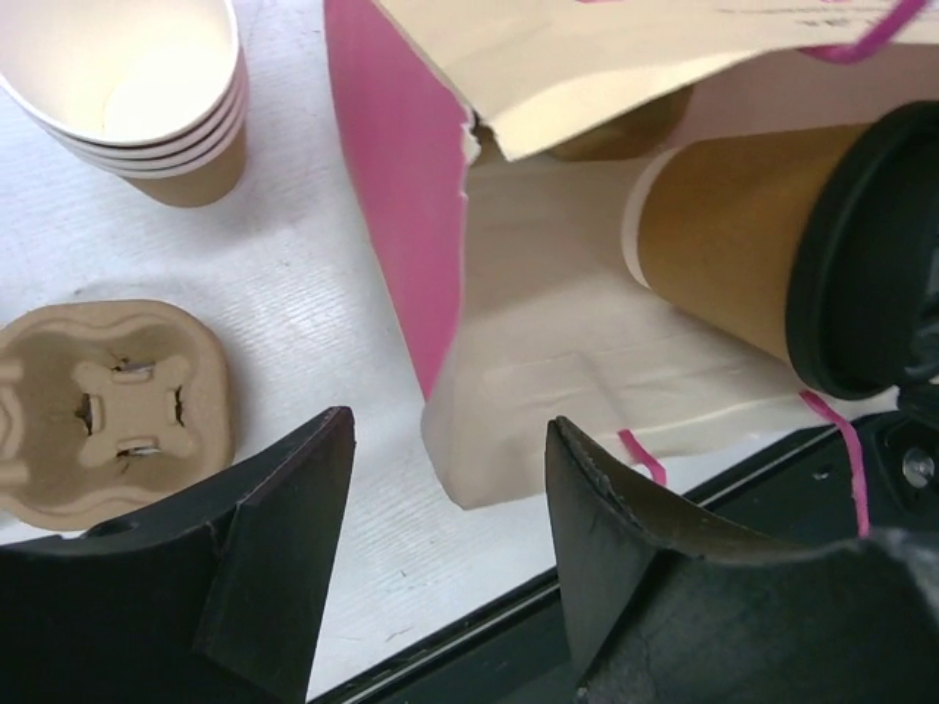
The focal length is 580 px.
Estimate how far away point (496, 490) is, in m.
0.183
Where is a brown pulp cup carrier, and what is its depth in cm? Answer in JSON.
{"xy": [115, 389], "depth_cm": 30.4}
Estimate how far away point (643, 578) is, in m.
0.065
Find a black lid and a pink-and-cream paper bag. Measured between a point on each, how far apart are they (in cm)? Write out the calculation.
Black lid: at (861, 304), depth ≈ 14.8 cm
Pink-and-cream paper bag: at (530, 326), depth ≈ 23.4 cm
Offset in the image plane ≈ 7.7 cm
Depth offset = 23.4 − 14.8 = 8.6 cm
Distance = √(offset in the image plane² + depth offset²) = √(7.7² + 8.6²) = 11.5 cm
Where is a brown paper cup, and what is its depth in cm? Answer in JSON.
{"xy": [719, 209], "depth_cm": 18.2}
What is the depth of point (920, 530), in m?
0.444
